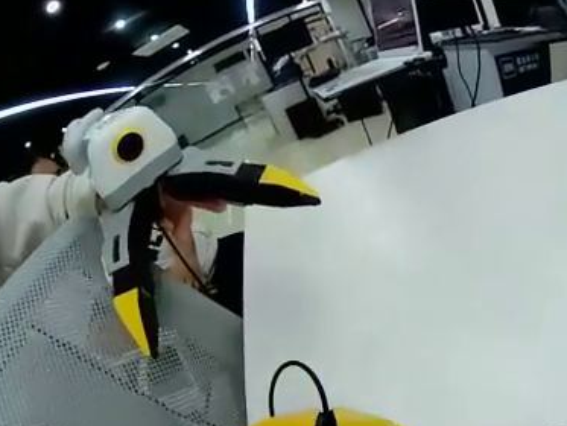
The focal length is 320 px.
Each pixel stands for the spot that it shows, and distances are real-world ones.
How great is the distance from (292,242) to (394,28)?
0.647m

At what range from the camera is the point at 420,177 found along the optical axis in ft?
1.248

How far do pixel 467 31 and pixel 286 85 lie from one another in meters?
2.212

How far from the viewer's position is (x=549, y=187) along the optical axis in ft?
0.812

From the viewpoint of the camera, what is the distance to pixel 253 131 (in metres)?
4.831

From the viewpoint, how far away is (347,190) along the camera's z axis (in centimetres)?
43.6

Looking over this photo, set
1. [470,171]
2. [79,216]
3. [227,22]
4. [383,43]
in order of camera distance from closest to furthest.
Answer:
[79,216]
[470,171]
[383,43]
[227,22]

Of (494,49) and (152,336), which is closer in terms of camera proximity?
(152,336)

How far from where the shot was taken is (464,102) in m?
1.769

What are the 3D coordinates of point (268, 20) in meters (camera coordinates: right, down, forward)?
(-0.315, -3.152, 4.584)

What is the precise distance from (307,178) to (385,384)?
40.4cm

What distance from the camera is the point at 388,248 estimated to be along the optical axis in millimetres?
290

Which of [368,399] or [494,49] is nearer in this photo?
[368,399]

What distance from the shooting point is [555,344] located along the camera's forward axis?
13.0 centimetres

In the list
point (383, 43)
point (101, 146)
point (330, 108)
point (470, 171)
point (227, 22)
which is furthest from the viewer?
point (227, 22)

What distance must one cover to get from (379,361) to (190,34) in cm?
564.6

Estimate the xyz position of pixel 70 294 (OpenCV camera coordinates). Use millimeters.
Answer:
(-159, 53, 195)

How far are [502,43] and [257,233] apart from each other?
2.031 metres

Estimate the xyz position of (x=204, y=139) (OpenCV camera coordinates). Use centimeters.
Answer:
(-134.2, -126.7, 526.8)

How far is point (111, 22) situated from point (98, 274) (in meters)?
4.456

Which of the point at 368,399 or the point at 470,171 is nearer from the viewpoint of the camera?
the point at 368,399

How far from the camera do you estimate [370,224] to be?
1.114 ft

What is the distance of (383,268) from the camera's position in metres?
0.269
